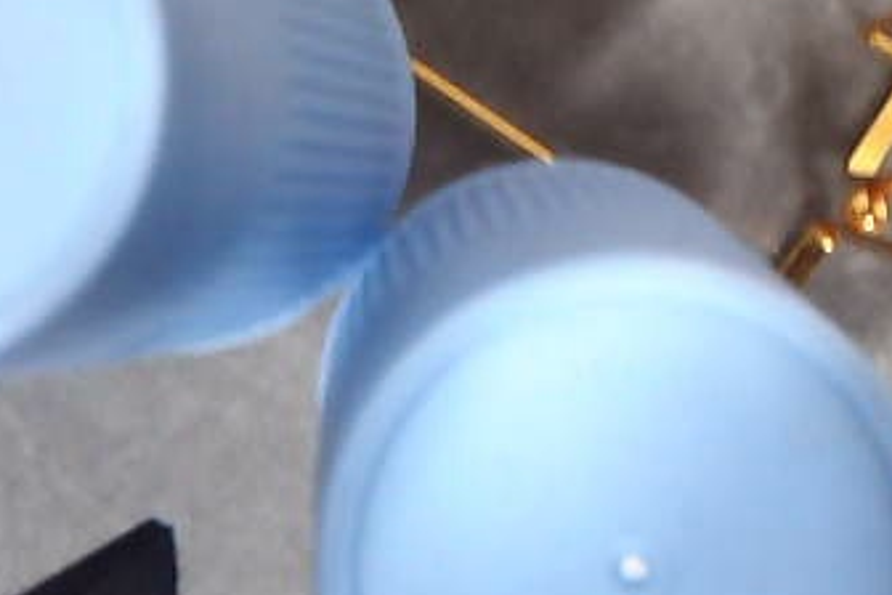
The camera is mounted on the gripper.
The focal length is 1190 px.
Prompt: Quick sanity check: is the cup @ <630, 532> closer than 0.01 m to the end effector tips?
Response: No.

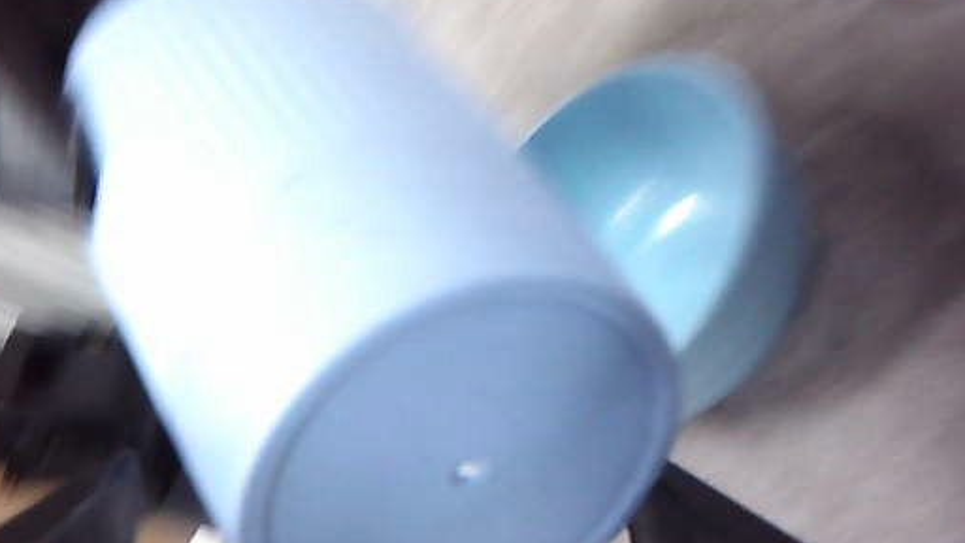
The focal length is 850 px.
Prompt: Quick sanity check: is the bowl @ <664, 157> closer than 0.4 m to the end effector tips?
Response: Yes.

